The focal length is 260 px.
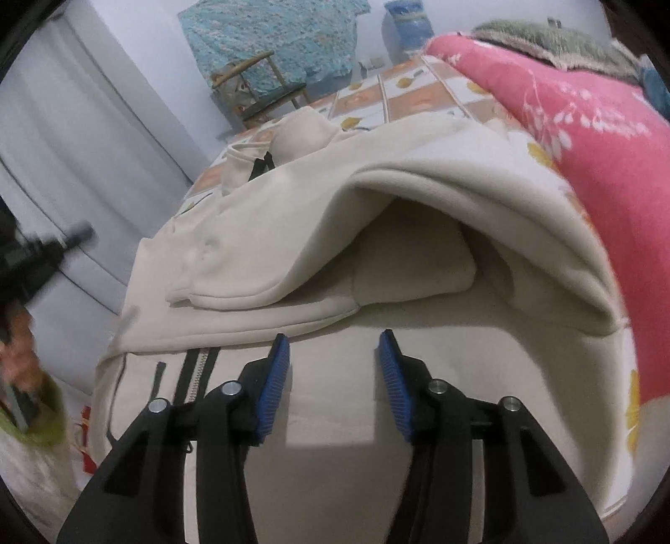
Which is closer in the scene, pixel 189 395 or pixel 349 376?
pixel 349 376

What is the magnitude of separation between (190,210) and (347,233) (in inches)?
13.26

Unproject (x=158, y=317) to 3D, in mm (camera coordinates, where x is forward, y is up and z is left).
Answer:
(231, -44, 186)

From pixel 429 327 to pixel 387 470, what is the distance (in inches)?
2.89

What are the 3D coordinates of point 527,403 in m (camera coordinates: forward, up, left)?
(0.078, -0.055, -0.085)

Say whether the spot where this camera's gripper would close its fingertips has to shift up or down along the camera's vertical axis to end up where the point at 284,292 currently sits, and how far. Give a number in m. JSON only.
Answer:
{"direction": "up", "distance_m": 0.027}

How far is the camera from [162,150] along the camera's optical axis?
1.389m

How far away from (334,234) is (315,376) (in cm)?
7.6

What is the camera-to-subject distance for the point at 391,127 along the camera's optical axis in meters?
0.197

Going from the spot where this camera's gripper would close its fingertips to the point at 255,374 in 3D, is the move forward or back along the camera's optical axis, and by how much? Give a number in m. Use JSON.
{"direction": "back", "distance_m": 0.043}

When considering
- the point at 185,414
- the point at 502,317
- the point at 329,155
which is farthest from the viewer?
the point at 329,155

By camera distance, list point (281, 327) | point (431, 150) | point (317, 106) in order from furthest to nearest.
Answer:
point (317, 106)
point (281, 327)
point (431, 150)

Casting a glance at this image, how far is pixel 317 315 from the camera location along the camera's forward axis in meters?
0.144

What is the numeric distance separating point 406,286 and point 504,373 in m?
0.065

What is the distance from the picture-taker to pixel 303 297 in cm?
15.3

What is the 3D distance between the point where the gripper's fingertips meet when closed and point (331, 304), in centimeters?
2.5

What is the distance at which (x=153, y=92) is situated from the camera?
3.395 ft

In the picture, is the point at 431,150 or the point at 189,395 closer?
the point at 431,150

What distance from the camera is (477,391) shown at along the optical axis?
0.093 m

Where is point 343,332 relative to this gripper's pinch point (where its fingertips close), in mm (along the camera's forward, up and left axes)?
(13, 5, -5)

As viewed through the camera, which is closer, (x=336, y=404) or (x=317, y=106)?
(x=336, y=404)

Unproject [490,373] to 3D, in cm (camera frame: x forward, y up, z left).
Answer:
(9.4, -4.3, -7.1)

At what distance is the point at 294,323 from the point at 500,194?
0.409 feet

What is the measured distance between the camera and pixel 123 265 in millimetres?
1067

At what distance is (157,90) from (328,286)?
1.890m

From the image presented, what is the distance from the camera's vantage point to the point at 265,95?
5.179 ft

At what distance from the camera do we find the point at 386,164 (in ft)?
0.272
